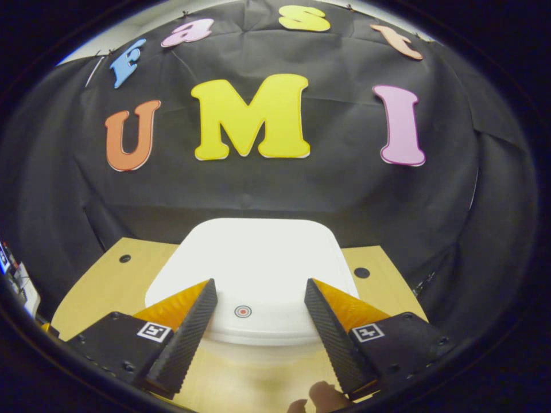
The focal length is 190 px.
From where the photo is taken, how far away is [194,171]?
0.544m

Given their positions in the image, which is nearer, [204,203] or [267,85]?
[267,85]

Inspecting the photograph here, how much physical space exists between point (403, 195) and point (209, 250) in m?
0.621

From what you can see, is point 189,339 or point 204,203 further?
point 204,203

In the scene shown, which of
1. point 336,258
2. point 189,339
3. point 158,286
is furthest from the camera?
point 336,258

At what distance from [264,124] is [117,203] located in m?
0.722

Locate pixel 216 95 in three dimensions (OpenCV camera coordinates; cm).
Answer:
(-17.3, -38.9, 44.3)

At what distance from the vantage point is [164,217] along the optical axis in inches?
24.23

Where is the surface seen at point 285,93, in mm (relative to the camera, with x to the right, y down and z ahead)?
(36, -375, 440)

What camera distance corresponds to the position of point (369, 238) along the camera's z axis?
0.627 m

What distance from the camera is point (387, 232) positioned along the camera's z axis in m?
0.602

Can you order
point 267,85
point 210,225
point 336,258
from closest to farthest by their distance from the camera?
point 336,258 → point 210,225 → point 267,85

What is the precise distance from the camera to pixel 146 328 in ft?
0.177

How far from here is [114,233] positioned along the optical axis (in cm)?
66.6

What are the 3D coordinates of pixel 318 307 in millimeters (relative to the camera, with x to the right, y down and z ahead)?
(33, 84, 115)

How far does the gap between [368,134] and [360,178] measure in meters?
0.154

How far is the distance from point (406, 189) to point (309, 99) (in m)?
0.452

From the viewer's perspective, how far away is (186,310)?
9.3cm

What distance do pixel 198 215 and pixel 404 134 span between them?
0.747 metres

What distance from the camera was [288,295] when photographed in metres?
0.155

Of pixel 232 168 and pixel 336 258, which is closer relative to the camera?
pixel 336 258

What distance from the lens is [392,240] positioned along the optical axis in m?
0.614

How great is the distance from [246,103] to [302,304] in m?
0.556
